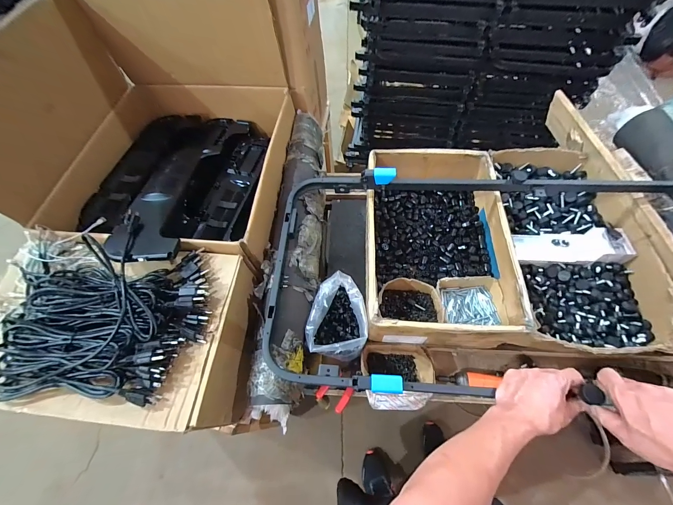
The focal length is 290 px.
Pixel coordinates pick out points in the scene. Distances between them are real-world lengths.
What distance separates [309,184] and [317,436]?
110.0 centimetres

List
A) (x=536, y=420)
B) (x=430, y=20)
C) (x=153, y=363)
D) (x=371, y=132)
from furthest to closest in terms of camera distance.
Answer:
(x=371, y=132)
(x=430, y=20)
(x=153, y=363)
(x=536, y=420)

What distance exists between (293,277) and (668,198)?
0.988 meters

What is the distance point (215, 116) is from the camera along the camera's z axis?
1018 mm

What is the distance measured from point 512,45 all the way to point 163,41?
1.339 metres

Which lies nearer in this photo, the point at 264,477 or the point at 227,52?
the point at 227,52

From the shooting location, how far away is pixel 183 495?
48.21 inches

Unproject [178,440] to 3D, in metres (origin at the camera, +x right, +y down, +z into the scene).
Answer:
(-0.704, 0.836, 1.277)

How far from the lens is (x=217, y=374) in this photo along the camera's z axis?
1.810 feet

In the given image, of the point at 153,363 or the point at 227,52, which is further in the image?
the point at 227,52

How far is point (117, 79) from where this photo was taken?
2.855ft

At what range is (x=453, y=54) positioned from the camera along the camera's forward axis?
4.082 feet

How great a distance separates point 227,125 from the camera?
3.293 ft

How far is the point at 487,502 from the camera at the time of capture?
340 mm

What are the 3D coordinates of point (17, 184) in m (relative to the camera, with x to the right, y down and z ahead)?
(-0.716, -0.153, 0.646)

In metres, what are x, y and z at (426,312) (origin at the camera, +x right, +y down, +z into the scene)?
(0.237, 0.157, 0.755)

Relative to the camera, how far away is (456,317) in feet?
2.446

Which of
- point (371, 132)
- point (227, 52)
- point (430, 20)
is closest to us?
point (227, 52)

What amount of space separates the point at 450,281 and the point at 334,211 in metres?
0.452

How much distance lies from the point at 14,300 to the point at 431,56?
1621mm

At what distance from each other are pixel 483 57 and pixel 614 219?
0.850 m

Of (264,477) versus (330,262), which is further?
(264,477)

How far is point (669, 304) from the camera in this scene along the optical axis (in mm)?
643
